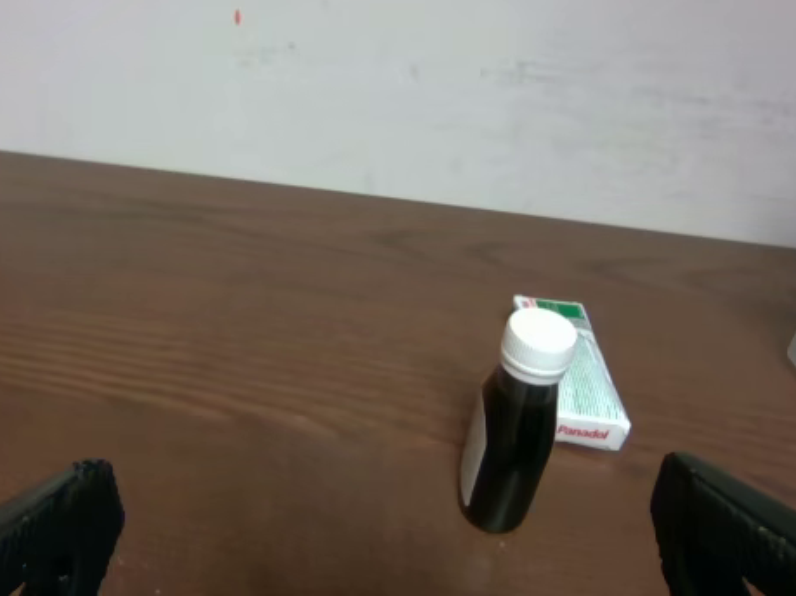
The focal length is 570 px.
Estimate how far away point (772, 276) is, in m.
0.55
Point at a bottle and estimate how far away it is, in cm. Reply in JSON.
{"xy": [510, 440], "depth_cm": 24.9}
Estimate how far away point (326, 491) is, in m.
0.29
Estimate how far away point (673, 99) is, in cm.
53.4
